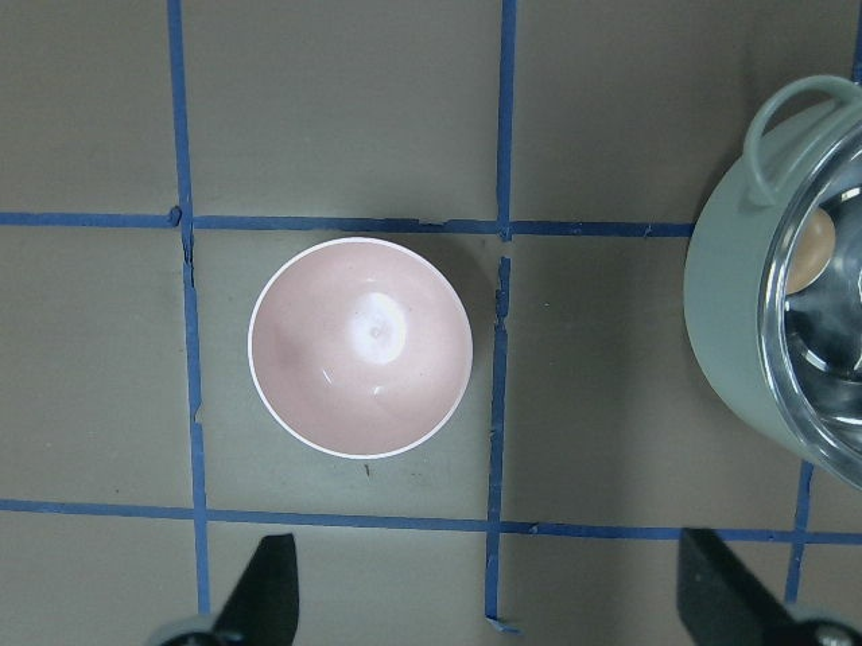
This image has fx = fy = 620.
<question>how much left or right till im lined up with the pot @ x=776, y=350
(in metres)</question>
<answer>right: 0.169</answer>
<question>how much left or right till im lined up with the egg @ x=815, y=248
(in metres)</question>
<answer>right: 0.214</answer>
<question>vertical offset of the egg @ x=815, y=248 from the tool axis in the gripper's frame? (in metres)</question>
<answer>up: 0.079</answer>
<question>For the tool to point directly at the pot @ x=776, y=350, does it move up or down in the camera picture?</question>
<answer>up</answer>
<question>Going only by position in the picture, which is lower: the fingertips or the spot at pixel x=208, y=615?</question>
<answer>the spot at pixel x=208, y=615</answer>
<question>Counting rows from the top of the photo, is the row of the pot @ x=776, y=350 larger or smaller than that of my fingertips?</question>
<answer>smaller</answer>
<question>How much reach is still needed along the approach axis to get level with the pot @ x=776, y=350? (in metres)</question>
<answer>0.178</answer>
